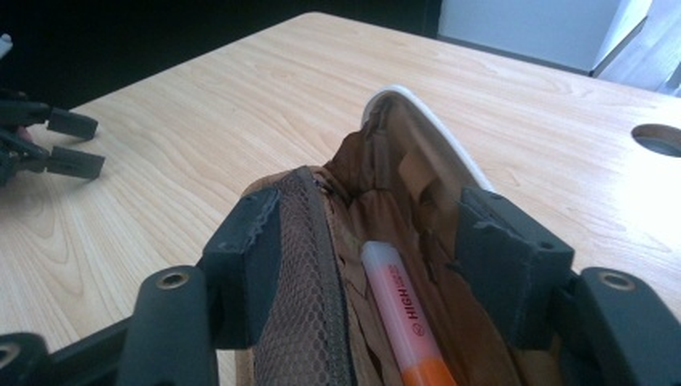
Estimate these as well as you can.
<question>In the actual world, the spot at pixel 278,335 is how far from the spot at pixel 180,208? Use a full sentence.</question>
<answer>The spot at pixel 278,335 and the spot at pixel 180,208 sit about 18.1 centimeters from each other.</answer>
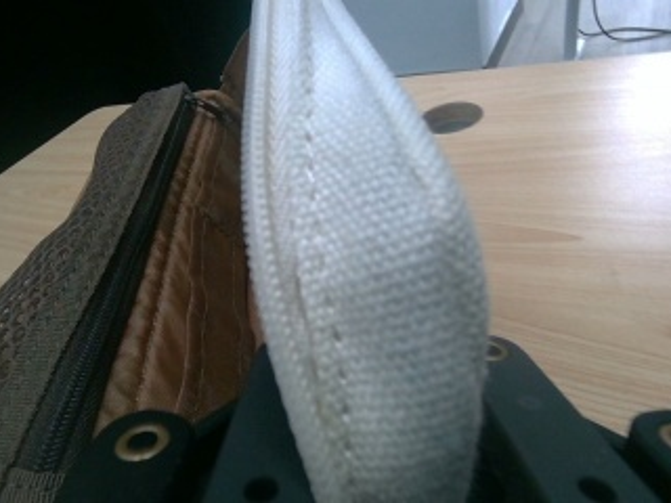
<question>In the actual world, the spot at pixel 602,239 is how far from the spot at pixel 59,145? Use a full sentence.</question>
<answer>The spot at pixel 602,239 and the spot at pixel 59,145 sit about 62.5 centimeters from each other.</answer>
